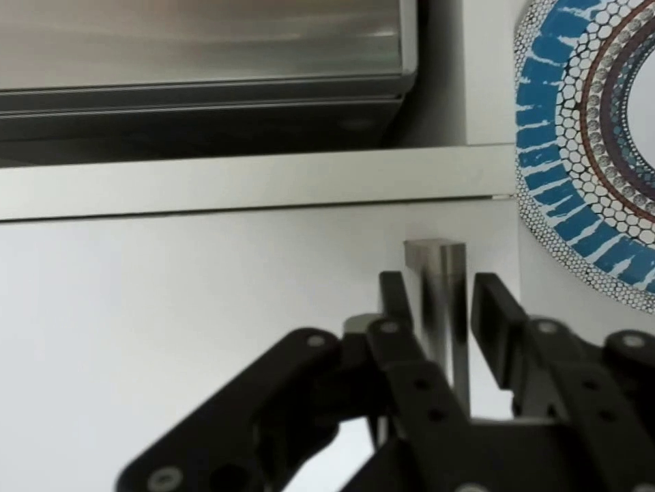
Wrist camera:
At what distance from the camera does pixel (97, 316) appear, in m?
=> 0.196
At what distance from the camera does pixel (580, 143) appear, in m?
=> 0.529
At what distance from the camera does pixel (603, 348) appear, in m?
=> 0.121
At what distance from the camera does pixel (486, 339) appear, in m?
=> 0.152
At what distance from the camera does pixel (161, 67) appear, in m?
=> 0.193
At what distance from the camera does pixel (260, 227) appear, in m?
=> 0.191
